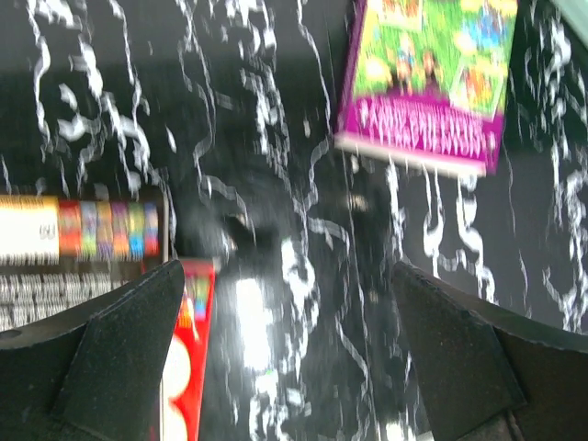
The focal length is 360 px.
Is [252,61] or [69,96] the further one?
[252,61]

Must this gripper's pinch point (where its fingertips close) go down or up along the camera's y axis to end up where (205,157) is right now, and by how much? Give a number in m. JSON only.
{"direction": "up", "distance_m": 0.067}

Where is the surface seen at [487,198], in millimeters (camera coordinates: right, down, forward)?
(181, -23, 334)

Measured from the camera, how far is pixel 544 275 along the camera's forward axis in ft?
1.18

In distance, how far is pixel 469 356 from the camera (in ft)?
0.29

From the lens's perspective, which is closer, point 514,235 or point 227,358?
point 227,358

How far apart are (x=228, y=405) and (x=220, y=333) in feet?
0.19

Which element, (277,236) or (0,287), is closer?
(0,287)

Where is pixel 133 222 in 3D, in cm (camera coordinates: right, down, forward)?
(-9.6, -0.1, 21.3)

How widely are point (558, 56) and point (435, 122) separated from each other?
0.19 meters

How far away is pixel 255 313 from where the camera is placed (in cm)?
27.5

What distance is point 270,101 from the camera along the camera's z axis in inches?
10.72

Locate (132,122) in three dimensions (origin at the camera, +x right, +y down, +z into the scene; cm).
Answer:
(-11.2, -7.0, 24.5)

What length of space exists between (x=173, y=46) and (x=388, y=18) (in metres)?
0.16

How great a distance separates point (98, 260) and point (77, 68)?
13.0 centimetres

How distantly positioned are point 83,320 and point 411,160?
283 millimetres

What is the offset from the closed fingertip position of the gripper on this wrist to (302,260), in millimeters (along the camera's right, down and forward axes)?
(8, 10, 135)

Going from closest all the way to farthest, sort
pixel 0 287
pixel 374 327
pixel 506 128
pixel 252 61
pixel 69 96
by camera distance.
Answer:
pixel 0 287, pixel 69 96, pixel 252 61, pixel 374 327, pixel 506 128

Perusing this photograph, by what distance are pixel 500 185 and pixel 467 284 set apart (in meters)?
0.10

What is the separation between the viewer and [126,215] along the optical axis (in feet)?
0.70

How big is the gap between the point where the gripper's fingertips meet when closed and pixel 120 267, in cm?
12.0

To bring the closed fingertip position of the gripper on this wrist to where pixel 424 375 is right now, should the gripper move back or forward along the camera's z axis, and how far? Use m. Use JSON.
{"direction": "back", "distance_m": 0.032}

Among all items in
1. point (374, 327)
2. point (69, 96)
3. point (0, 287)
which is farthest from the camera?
point (374, 327)

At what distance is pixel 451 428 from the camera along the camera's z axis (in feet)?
0.32

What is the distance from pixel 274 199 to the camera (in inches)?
10.87

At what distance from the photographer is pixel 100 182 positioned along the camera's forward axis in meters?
0.24

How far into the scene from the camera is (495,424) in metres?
0.08
